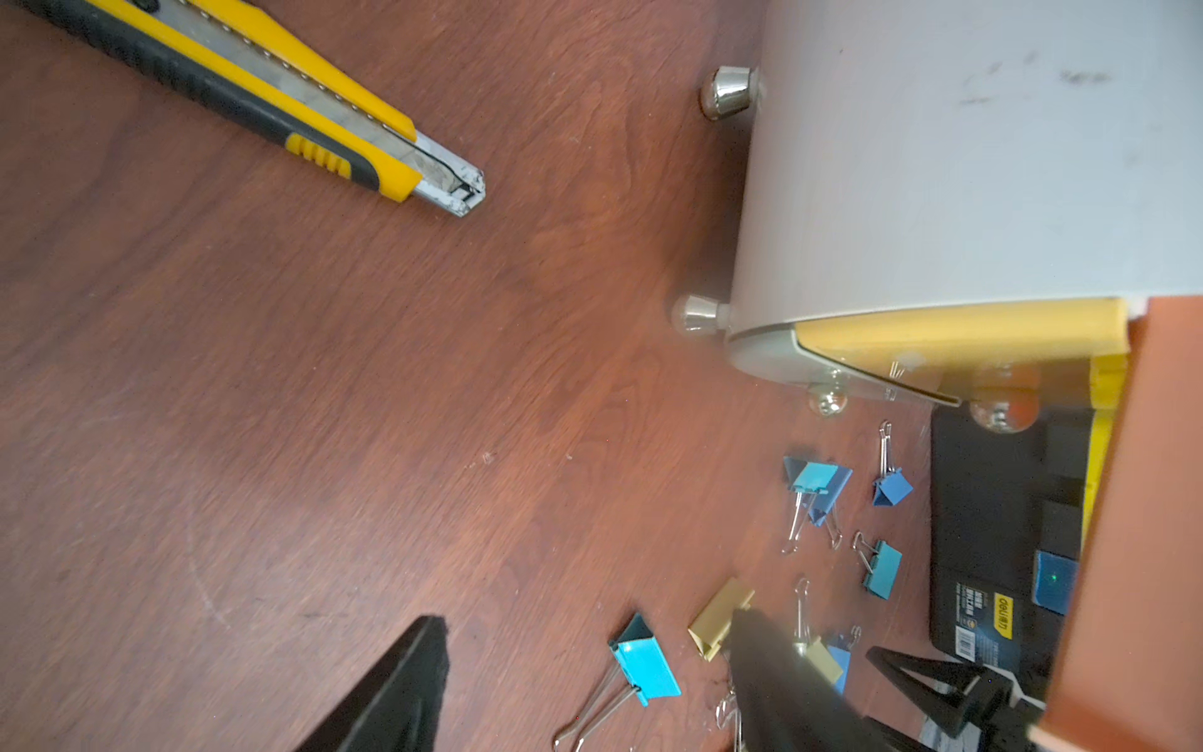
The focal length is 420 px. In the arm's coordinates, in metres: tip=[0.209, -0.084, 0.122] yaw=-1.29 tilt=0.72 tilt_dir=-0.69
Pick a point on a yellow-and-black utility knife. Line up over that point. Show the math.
Yellow-and-black utility knife: pixel (210, 48)
Where the gripper would land: (442, 488)
Offset right in the image ≈ -0.067 m
Offset up in the image ≈ 0.140 m
Image right, in the arm's axes = (cos(yaw), sin(yaw)) = (cos(-1.29), sin(-1.29)) = (0.277, -0.961)
Image up, in the arm's axes = (-sin(yaw), cos(yaw)) = (0.961, 0.277)
Move = offset right × image right + offset up × image up = -0.067 × (0.277, -0.961) + 0.140 × (0.961, 0.277) = (0.116, 0.103) m
New position = tip + move = (0.209, -0.084) + (0.116, 0.103) = (0.325, 0.019) m
Distance to move = √(0.116² + 0.103²) = 0.155 m
Lined up before moving (within 0.02 m)? 0.155 ≥ 0.02, so no
